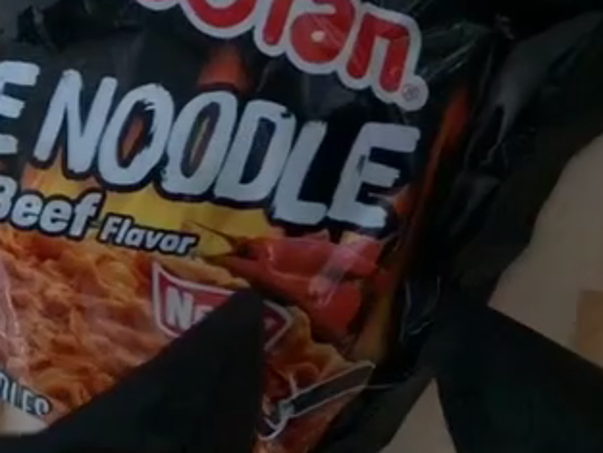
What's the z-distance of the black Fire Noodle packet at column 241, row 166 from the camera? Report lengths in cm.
10 cm

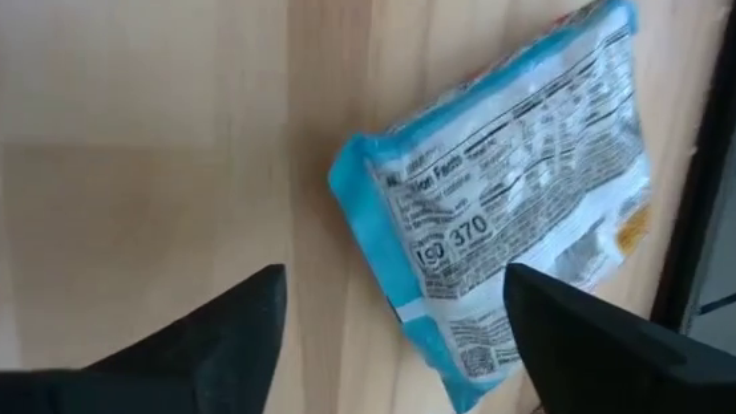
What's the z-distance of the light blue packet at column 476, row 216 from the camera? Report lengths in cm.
14 cm

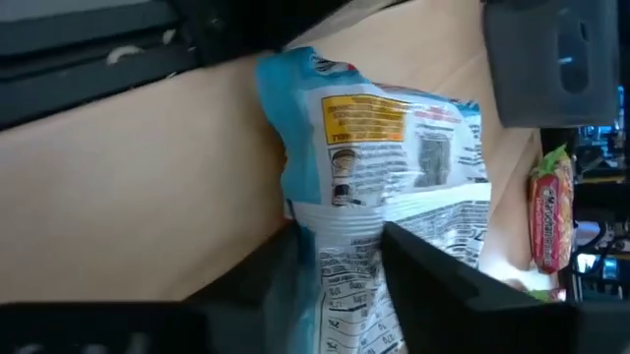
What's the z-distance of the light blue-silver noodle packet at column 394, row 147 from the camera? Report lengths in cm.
10 cm

